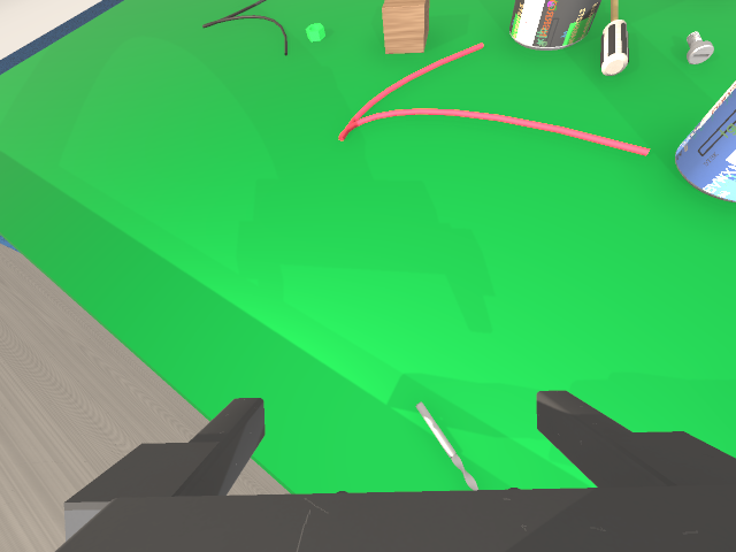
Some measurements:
Give the lateral move that would center the gripper on the bolt. [m] Tell me briefly.
Probably 0.258 m right.

Robot, is the drill bit @ [446, 445] under 0.09 m from your finger tips? Yes or no?
yes

Approach-axis distance from fingertips to the nut, please. [m] Tell me briefly.
That'd be 0.251 m.

What is the lateral distance, with direction, from the gripper tips to the block in m? Tell me briefly.
About 0.023 m right.

How far ahead of your fingertips is the screwdriver @ [614, 44], counting only the way the gripper faces in m? Tell me briefly.
Approximately 0.150 m.

How far is the bolt from me, looking through this camera in m? Tell me briefly.
The bolt sits about 0.260 m away.

how much further forward from the jaw tips to the block
[m] Tell me briefly.
That'd be 0.198 m.

Is pixel [723, 437] left or right of the robot hand? Tell me briefly.
The answer is right.

